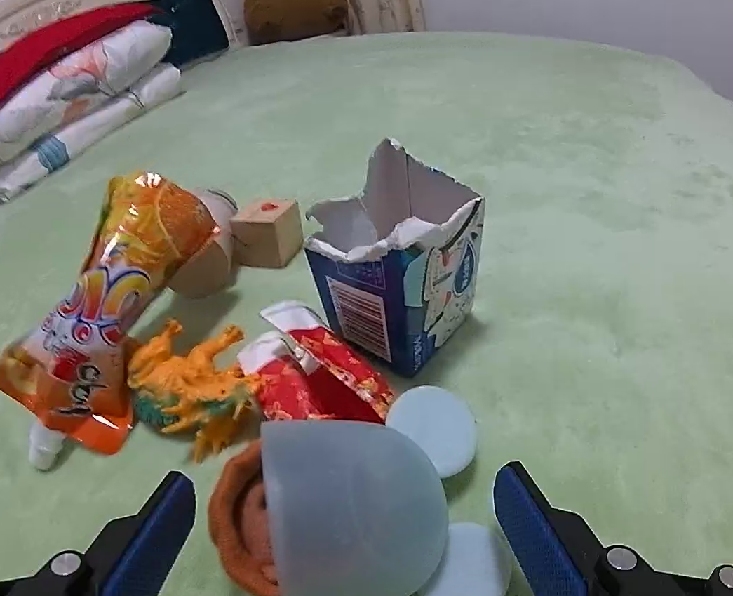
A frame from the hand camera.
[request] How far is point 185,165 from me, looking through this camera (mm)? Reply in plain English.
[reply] Maybe 513 millimeters.
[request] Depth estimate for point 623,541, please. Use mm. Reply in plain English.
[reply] Estimated at 109 millimeters.
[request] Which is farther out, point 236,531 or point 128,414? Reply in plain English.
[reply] Probably point 128,414.
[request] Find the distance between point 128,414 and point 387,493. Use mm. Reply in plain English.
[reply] They're about 148 millimeters apart.
